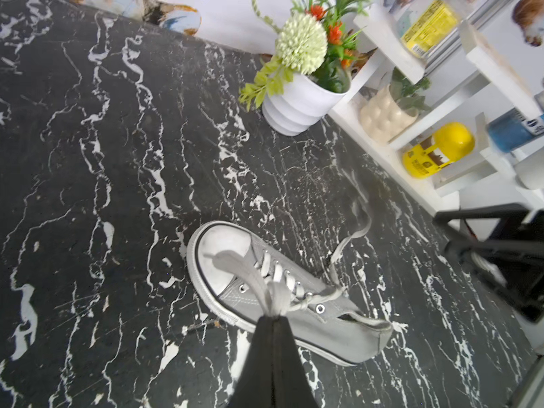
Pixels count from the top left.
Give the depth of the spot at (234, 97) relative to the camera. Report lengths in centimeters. ~39.7 centimeters.
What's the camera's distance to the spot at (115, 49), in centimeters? ~32.7 centimeters.
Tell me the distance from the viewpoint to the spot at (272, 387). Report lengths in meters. ~0.064 meters.
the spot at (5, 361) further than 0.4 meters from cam No.
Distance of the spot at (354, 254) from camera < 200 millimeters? No.
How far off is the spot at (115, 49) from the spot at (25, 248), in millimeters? ~275 millimeters.
